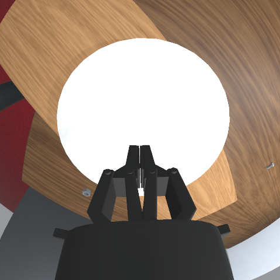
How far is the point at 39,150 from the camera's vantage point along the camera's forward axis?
21.5 centimetres

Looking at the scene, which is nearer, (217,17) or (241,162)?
(217,17)

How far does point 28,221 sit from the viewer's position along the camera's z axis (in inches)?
13.42

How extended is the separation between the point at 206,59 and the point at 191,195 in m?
0.251

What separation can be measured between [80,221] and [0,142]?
1801 mm

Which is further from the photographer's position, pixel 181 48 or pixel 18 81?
pixel 18 81

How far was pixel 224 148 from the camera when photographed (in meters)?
0.210

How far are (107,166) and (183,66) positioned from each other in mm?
177

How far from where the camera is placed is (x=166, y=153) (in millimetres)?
208

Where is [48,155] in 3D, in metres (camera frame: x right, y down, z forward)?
(-0.165, 0.028, 0.221)

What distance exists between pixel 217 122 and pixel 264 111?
0.351 ft

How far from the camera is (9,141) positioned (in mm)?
1240

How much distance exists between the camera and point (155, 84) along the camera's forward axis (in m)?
0.158

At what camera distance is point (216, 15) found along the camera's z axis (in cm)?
11.0

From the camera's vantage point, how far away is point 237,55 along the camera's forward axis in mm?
134

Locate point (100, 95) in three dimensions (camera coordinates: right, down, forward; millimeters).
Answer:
(-47, -53, 163)

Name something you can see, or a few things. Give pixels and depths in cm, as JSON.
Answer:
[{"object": "nut", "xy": [88, 193], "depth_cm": 26.6}, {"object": "plate", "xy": [143, 109], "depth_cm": 17.4}]
